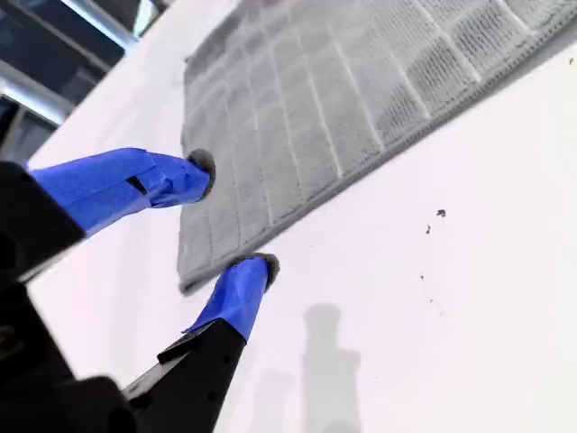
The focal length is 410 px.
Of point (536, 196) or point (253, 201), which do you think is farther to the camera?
point (253, 201)

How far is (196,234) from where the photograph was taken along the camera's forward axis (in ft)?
0.781

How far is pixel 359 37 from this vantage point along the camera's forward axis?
0.225 meters

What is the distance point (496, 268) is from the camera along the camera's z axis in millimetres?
139

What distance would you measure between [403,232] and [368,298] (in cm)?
3.0

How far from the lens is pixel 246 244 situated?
208 mm

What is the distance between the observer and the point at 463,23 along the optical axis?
185 mm

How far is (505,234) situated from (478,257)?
1.2 cm

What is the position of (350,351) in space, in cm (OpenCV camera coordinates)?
(2.2, 5.2, 15.5)

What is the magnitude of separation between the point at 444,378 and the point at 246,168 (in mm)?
150

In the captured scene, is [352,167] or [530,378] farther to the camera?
[352,167]

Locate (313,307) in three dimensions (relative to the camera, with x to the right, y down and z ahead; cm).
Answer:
(0.9, 3.9, 17.2)

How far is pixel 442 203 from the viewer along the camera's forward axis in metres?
0.159

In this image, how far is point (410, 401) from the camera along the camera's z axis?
138 mm

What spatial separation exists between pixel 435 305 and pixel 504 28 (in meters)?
0.119

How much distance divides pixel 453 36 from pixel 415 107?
38 millimetres

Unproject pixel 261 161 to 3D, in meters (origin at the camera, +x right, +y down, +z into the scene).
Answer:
(-0.017, -0.031, 0.230)

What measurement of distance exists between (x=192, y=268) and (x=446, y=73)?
160mm

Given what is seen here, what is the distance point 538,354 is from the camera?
0.124 m

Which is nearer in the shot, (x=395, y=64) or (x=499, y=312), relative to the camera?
(x=499, y=312)

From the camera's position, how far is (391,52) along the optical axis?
0.672 ft
